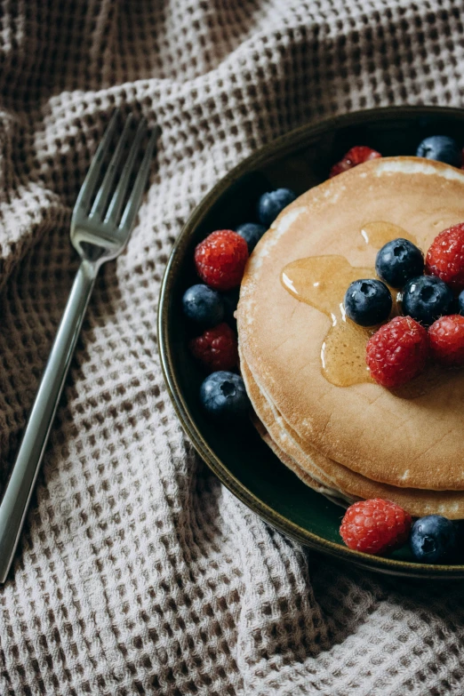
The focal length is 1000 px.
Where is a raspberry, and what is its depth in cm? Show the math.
Pixel: (375, 526)
Edges: (340, 529), (410, 524)
Span in pixels = √((410 − 340)² + (529 − 524)²) = 70 px
Physical span ≈ 2.3 cm
Depth = focal length × physical span / span in pixels = 1000 × 2.3 / 70 = 32.9 cm
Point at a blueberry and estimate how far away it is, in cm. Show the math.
Pixel: (399, 262)
Edges: (379, 276), (420, 249)
Span in pixels = √((420 − 379)² + (276 − 249)²) = 49 px
Physical span ≈ 1.6 cm
Depth = focal length × physical span / span in pixels = 1000 × 1.6 / 49 = 32.7 cm
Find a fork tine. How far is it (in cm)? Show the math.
Pixel: (124, 177)
Edges: (110, 224), (144, 118)
Span in pixels = √((144 − 110)² + (224 − 118)²) = 111 px
Physical span ≈ 4.4 cm
Depth = focal length × physical span / span in pixels = 1000 × 4.4 / 111 = 39.6 cm
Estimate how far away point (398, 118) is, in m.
0.382
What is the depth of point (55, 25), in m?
0.406
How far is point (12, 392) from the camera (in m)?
0.363
